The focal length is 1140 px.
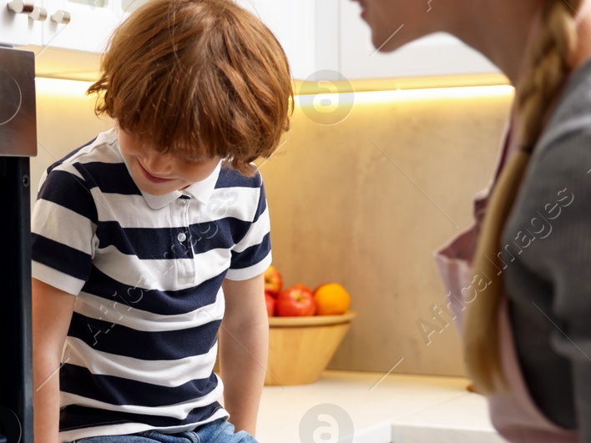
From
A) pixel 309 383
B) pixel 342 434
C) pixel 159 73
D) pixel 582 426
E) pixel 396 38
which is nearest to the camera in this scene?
pixel 582 426

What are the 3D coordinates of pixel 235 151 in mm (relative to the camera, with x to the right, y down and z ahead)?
(-67, -78, 1272)

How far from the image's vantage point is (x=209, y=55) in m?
1.27

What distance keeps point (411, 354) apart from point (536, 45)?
179 centimetres

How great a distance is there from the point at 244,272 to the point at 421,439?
505mm

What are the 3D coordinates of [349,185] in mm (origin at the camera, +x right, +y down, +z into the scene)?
(112, -76, 2461)

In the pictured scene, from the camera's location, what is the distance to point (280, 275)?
8.23 ft

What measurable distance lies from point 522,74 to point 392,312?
1.75 m

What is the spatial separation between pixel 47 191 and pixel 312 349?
1.01m

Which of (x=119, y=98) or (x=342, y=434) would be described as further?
(x=342, y=434)

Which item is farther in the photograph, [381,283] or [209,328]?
[381,283]

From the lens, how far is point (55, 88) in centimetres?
187

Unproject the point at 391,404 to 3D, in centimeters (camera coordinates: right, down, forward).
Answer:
(17, 33, 206)

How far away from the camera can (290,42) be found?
6.47 feet

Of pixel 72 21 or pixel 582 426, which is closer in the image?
pixel 582 426

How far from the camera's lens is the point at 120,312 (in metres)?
1.35

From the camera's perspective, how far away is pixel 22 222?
3.42 feet

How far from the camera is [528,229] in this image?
0.60m

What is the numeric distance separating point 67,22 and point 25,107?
32 centimetres

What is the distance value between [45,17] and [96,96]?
2.04 feet

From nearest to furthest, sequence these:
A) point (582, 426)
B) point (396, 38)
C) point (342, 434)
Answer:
point (582, 426)
point (396, 38)
point (342, 434)

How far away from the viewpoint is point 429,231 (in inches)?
94.5

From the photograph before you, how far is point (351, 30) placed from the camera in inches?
82.8
